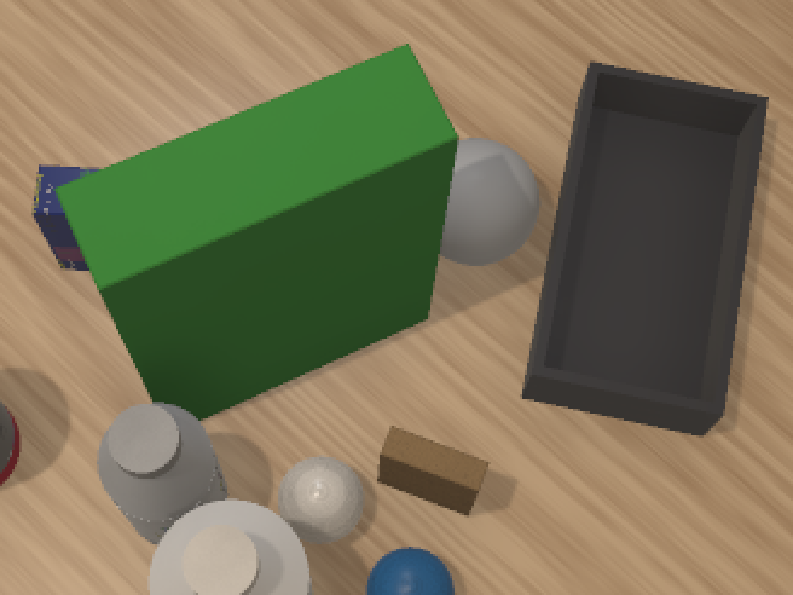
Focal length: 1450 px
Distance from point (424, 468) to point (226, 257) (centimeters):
17.1
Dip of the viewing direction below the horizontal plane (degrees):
71
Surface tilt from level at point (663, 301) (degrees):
0
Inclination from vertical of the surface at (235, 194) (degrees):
90
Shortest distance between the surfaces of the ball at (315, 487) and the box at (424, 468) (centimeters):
1.0
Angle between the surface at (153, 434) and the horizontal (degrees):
0
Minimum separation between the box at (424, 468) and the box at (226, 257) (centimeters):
5.7
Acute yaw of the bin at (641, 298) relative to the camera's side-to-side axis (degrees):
78
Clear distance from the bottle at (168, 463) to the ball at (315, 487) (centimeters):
2.6
